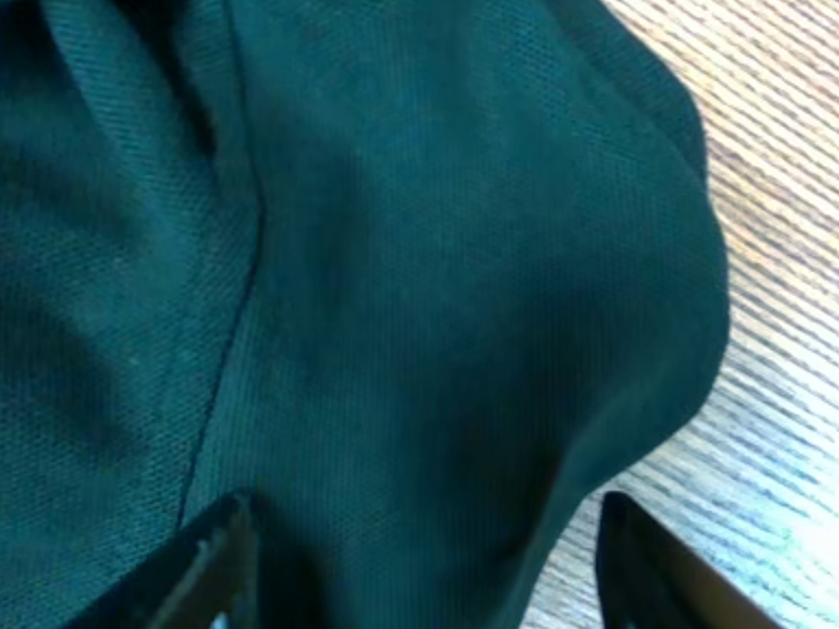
From the fingertips, the distance to the dark fabric seen at (220, 200) comes to 5.8 cm.
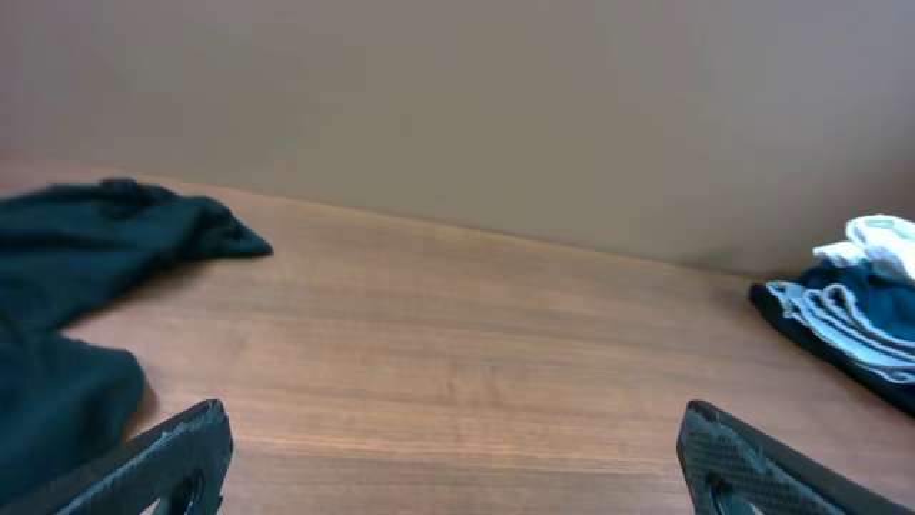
From the fingertips, the distance to the dark fabric seen at (93, 236) comes to 39.2 cm.
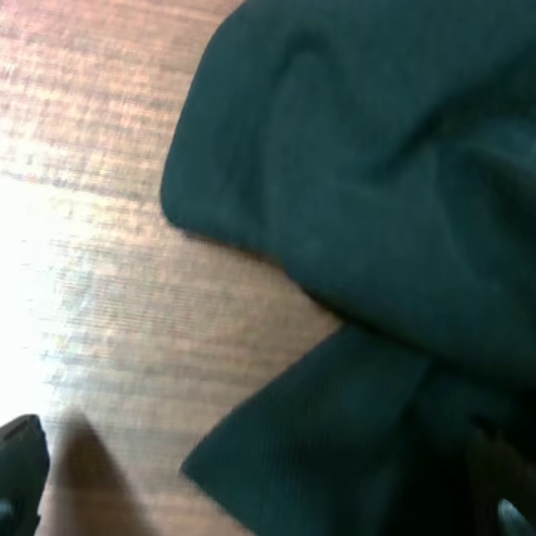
From the fingertips, the distance to the dark fabric seen at (462, 154) comes to 8.4 cm.
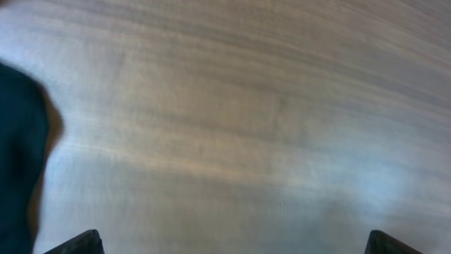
From the fingertips, the distance to the dark fabric seen at (7, 121) comes to 19.9 cm.
